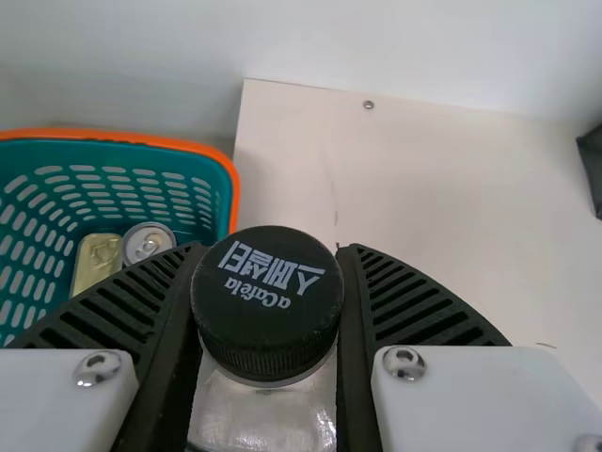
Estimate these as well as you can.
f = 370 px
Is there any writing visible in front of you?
Yes, there is white lettering in view.
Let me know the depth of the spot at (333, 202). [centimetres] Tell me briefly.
About 43.6 centimeters.
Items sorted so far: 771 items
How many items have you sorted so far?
I have sorted 771 items so far.
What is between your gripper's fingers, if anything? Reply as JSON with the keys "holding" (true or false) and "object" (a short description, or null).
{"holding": true, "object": "bottle with a black screw cap"}
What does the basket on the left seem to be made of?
Molded plastic
